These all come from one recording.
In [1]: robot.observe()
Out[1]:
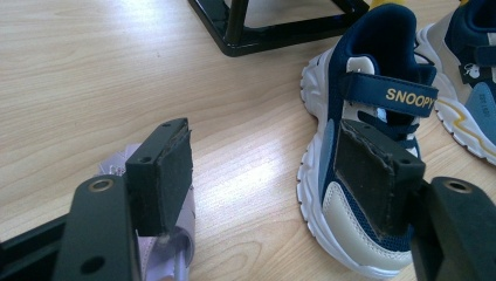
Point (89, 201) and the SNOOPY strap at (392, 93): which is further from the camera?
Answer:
The SNOOPY strap at (392, 93) is further away.
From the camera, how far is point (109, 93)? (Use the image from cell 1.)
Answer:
It's 22.7 cm away.
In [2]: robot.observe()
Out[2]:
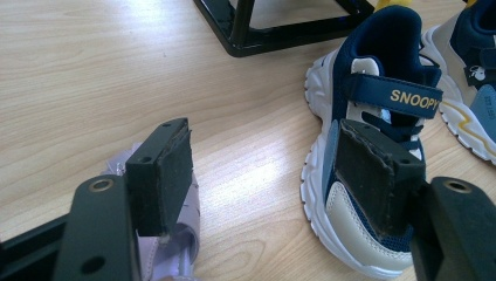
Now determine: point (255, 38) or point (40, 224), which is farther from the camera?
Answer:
My answer is point (255, 38).
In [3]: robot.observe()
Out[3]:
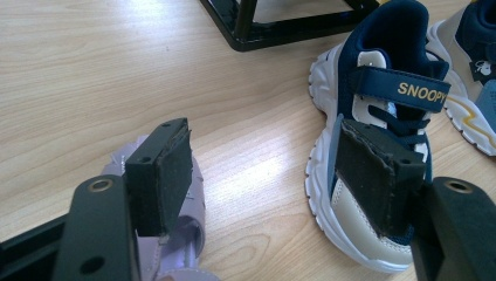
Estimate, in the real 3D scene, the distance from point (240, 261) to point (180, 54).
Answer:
Somewhere around 20.5 cm.
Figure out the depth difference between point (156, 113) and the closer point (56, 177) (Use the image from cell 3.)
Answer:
About 4.4 cm.
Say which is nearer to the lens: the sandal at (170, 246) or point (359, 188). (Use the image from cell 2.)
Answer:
Point (359, 188) is closest.
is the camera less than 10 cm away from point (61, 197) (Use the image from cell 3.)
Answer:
nope
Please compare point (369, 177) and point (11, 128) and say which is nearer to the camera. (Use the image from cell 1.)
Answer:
Point (369, 177).
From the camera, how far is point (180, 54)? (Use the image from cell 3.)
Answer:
Depth: 26.4 cm.
